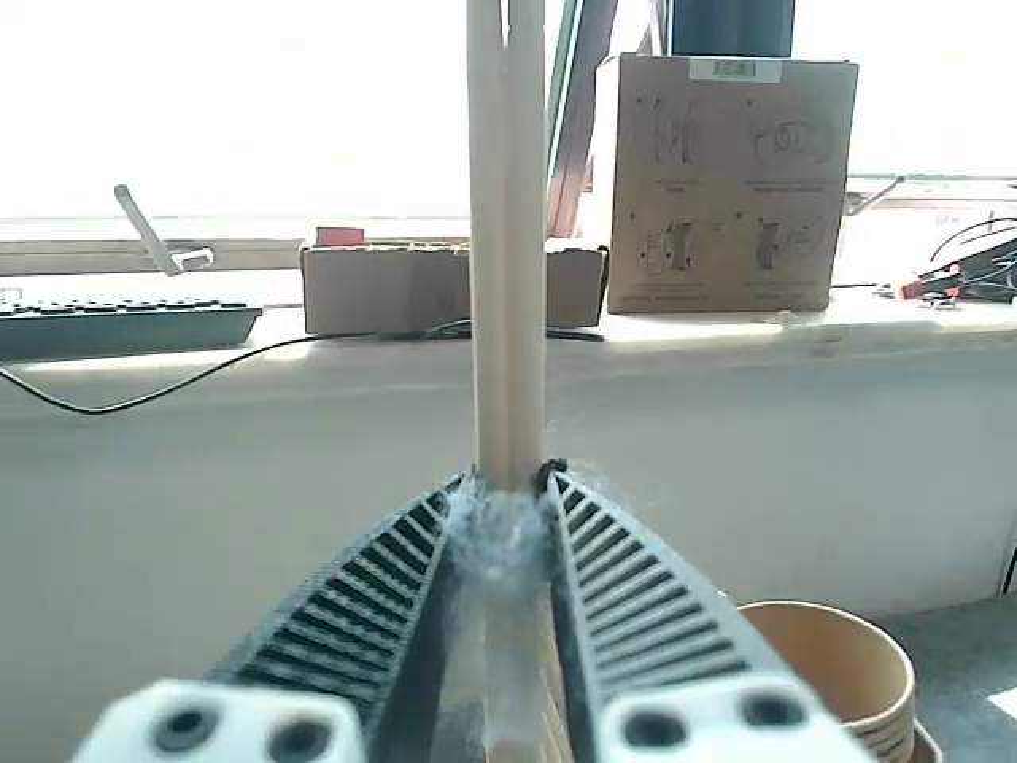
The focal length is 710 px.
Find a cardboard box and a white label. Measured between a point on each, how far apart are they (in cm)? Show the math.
Cardboard box: pixel (731, 182), depth: about 52.1 cm
White label: pixel (734, 69), depth: about 50.3 cm
Gap in the image plane: about 7.4 cm
Depth gap = 52.1 - 50.3 = 1.8 cm
Straight-line distance = sqrt(gap in the image plane^2 + depth gap^2) = sqrt(7.4^2 + 1.8^2) = 7.6 cm
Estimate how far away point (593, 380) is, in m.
0.495
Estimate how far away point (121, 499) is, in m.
0.417
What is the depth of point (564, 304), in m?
0.435
